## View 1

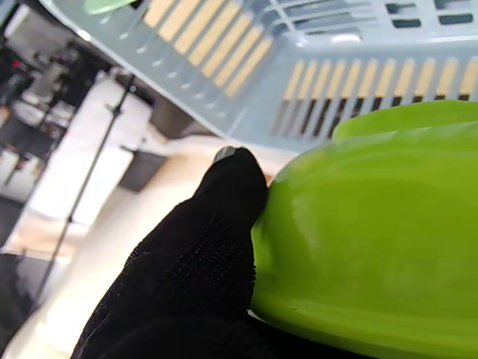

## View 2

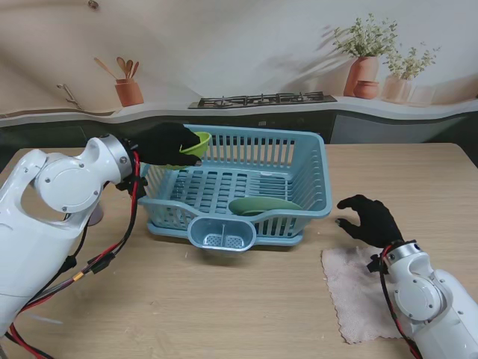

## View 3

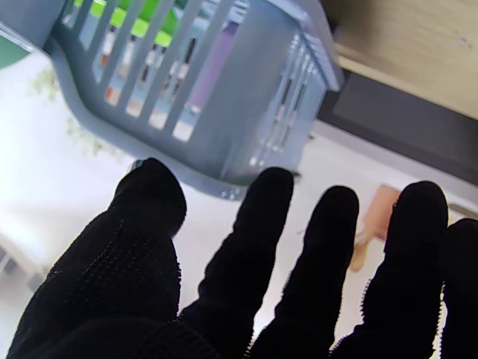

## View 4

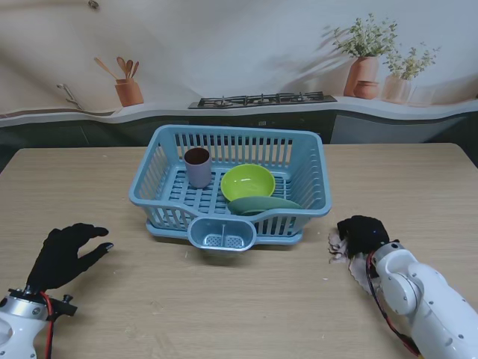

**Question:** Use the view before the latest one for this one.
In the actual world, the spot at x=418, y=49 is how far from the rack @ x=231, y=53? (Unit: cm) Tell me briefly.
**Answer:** About 23.4 centimetres, straight-line.

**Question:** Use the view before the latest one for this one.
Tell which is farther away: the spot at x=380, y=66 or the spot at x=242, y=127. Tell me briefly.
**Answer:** The spot at x=380, y=66 is further.

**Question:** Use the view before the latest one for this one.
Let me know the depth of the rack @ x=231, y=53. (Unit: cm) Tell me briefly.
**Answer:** Maybe 22.3 centimetres.

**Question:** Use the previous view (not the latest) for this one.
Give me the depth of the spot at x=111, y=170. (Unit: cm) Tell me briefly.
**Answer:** 85.7 centimetres.

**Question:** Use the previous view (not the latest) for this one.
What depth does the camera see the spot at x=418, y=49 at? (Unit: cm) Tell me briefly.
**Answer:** It's 34.2 centimetres away.

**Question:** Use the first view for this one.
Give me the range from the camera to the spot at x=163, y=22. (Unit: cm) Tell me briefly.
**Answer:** Roughly 36.0 centimetres from the viewpoint.

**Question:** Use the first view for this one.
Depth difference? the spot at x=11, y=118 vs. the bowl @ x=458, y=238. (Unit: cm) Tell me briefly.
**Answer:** My estimate is 327.0 centimetres.

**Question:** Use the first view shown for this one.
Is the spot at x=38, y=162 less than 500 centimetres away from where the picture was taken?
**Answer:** yep

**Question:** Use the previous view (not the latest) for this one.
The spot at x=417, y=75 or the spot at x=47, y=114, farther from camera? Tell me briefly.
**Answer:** The spot at x=47, y=114 is the more distant one.

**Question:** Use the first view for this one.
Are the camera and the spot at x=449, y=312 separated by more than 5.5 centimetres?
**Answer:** yep

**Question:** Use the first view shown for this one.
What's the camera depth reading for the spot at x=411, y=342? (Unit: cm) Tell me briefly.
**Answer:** About 7.1 centimetres.

